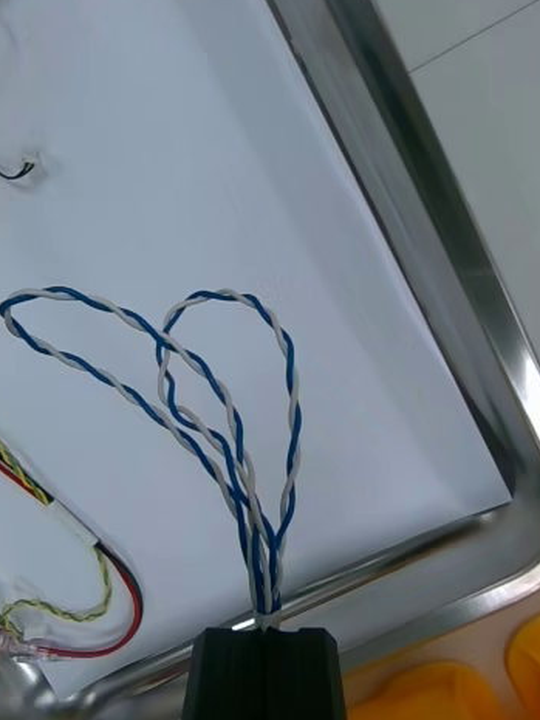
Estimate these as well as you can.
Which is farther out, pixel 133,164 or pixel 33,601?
pixel 33,601

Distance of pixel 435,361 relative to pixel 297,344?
5 centimetres

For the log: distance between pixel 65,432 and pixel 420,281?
14 centimetres

